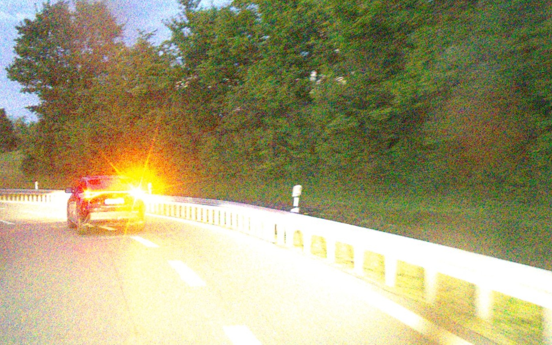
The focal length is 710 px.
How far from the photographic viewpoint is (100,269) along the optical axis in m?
12.5

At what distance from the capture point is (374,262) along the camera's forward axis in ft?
42.2

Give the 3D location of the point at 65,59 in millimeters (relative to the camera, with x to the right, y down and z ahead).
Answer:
(-14068, -7228, 47279)

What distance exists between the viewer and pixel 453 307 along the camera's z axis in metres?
8.65

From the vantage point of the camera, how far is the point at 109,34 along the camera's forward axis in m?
49.3

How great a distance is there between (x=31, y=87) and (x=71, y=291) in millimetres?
42726

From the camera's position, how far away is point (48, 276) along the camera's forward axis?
1168cm

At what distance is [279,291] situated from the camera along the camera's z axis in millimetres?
9857

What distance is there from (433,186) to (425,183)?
12.4 inches

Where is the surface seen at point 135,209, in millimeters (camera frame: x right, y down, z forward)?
(-3812, 942, 19155)

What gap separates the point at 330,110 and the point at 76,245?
879 centimetres

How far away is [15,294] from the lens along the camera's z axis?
9.83m

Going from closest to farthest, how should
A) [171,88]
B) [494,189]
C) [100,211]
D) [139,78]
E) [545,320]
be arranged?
[545,320] → [494,189] → [100,211] → [171,88] → [139,78]

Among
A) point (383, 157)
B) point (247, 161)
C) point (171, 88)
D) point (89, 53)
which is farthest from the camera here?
point (89, 53)

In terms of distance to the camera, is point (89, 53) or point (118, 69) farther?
point (89, 53)

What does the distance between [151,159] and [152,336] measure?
105 ft

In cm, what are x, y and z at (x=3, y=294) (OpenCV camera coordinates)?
(-382, 164, 983)

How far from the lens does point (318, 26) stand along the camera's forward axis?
2641 centimetres

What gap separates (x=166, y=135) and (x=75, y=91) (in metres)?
13.7

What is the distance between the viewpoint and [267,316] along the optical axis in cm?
813

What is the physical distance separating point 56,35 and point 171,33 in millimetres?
15965

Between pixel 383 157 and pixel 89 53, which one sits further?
pixel 89 53
